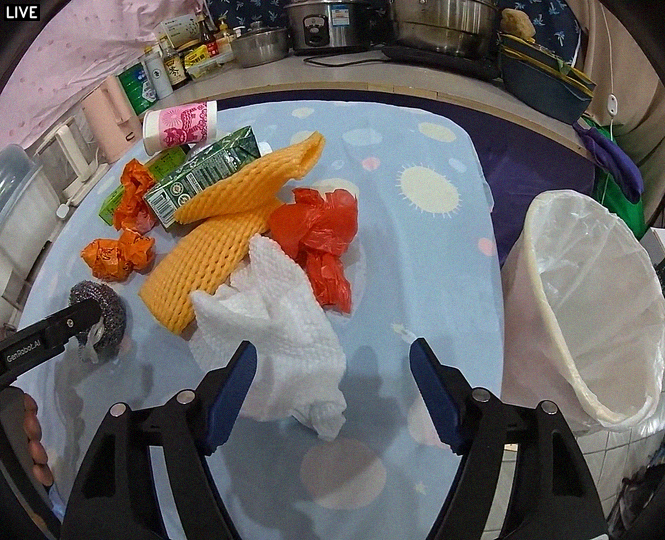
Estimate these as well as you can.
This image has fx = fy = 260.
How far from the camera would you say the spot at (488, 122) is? 37.4 cm
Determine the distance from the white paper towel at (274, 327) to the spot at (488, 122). 53.8 cm
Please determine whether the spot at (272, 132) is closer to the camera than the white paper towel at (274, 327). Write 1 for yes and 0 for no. 0
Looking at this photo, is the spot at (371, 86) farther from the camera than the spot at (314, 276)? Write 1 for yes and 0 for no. 1
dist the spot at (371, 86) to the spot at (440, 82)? 13.9 cm
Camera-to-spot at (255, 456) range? 12.0 cm
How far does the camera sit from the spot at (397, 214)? 20.6 cm
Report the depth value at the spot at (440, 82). 33.7 cm
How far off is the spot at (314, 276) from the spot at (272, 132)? 24.7 cm
